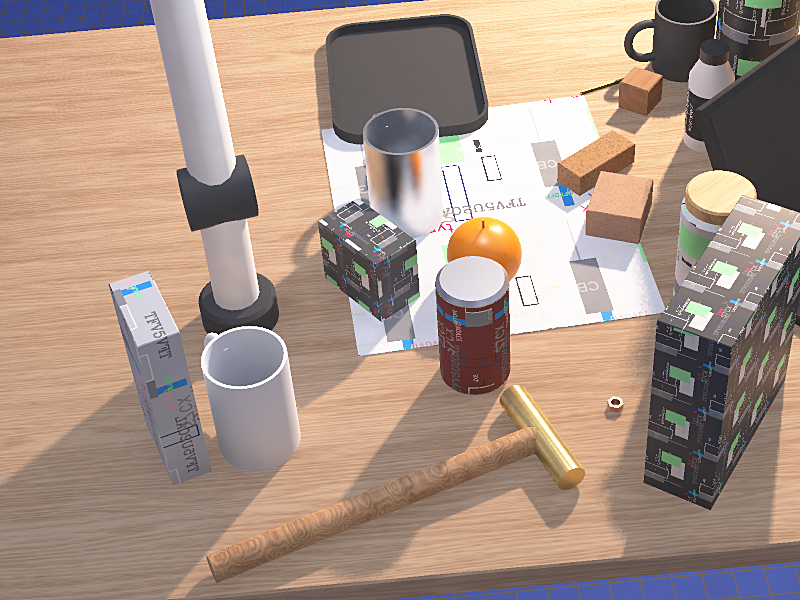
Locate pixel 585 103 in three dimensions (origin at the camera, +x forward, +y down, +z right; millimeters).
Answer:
(1708, -223, 211)

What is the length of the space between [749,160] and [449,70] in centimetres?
45.6

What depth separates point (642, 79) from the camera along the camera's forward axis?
167.7cm

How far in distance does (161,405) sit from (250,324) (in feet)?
0.639

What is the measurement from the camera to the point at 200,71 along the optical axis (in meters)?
1.295

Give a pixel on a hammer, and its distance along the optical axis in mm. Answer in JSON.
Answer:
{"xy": [413, 488], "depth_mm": 1297}

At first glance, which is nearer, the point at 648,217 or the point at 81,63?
the point at 648,217

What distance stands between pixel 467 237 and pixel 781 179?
309 millimetres

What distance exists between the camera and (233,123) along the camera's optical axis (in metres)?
1.723

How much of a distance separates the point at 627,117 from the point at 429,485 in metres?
0.579

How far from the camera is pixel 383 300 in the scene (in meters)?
1.459

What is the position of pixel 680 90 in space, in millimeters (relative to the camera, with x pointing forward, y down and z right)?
(1717, -239, 320)

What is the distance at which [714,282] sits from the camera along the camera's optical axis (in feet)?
3.940

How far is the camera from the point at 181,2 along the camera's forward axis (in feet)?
4.135

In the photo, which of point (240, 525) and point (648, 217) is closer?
point (240, 525)

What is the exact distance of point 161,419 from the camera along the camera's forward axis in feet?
4.212

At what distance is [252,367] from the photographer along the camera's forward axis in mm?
1361

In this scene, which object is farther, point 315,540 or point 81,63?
point 81,63
